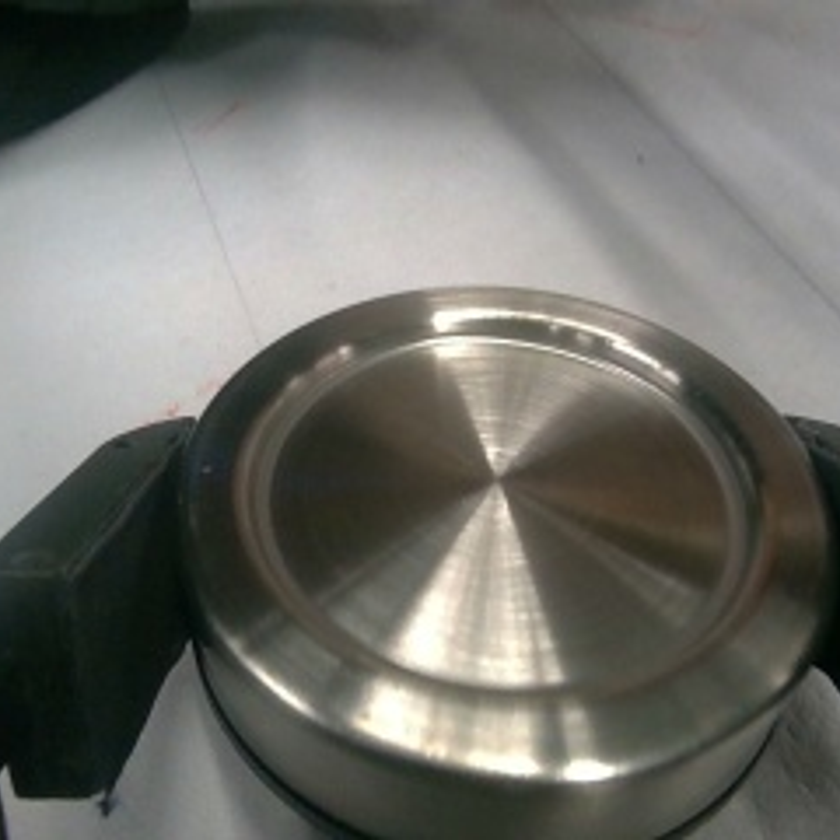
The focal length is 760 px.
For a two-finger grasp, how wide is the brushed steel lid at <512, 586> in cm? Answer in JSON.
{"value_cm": 6.1}
